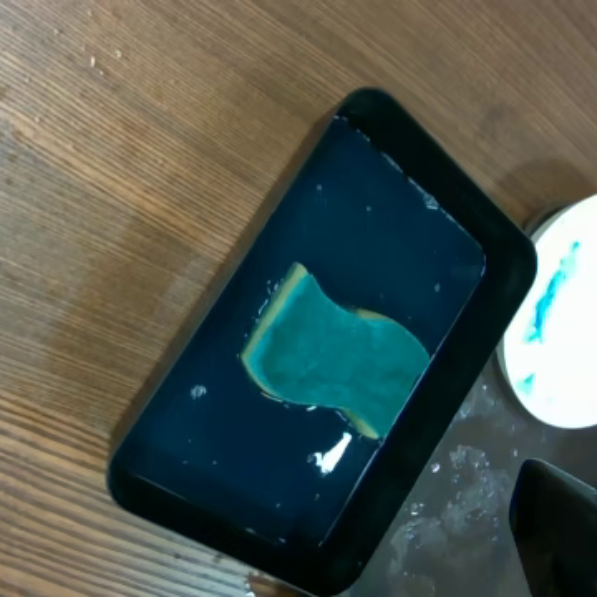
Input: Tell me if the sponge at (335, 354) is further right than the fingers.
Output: Yes.
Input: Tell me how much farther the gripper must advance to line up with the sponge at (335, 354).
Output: Around 20.5cm forward.
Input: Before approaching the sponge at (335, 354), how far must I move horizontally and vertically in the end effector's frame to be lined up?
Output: Go 5.4cm right and 9.9cm down.
